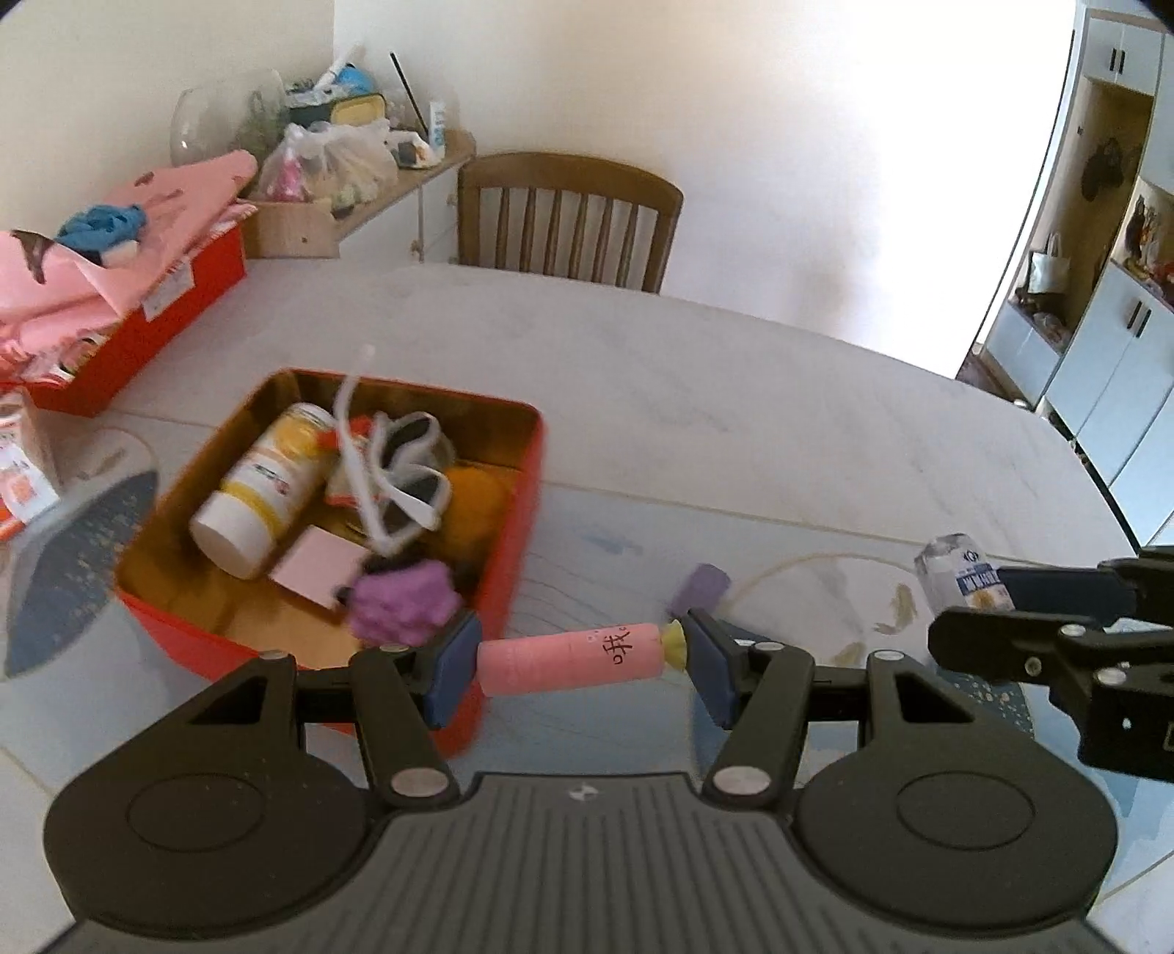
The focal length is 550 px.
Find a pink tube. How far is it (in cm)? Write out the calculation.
Position in the image: (617, 654)
Edges: (566, 632), (573, 688)
Size in pixels = √((573 − 566)² + (688 − 632)²) = 56 px
True size ≈ 1.5 cm
Distance from the camera = focal length × true size ÷ size in pixels = 550 × 1.5 ÷ 56 = 14.7 cm
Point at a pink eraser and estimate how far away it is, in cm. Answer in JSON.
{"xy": [323, 561], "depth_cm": 26.5}
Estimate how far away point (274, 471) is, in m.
0.26
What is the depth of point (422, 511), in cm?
23.3
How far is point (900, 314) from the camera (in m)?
1.13
